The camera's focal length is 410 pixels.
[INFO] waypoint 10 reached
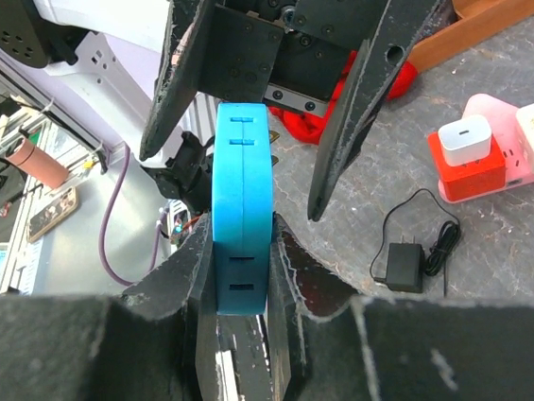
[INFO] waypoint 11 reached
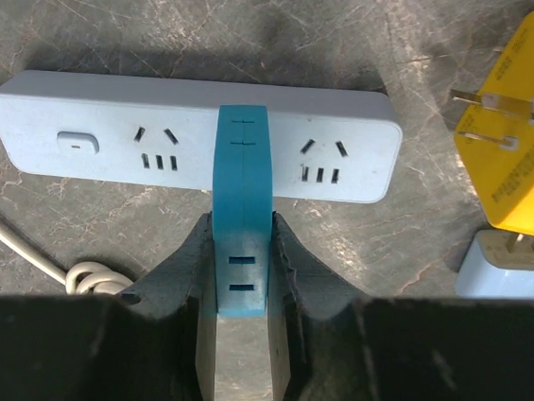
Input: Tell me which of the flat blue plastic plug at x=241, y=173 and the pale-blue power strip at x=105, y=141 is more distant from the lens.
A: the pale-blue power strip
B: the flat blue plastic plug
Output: A
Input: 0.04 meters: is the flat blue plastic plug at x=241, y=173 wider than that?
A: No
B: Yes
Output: A
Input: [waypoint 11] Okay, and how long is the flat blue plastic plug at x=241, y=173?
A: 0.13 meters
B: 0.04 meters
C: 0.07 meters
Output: C
